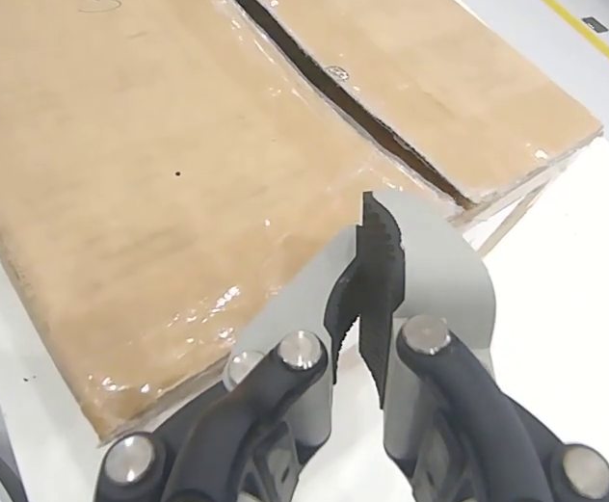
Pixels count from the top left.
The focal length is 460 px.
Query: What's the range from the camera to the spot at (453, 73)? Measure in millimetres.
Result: 203 mm
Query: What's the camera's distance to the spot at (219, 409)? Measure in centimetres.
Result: 7.7 cm
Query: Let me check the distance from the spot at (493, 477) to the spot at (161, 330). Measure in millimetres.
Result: 96 mm
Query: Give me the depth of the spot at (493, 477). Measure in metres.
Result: 0.063 m
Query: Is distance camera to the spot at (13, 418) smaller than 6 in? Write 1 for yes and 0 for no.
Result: 0
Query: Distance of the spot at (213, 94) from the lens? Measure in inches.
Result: 6.9 in
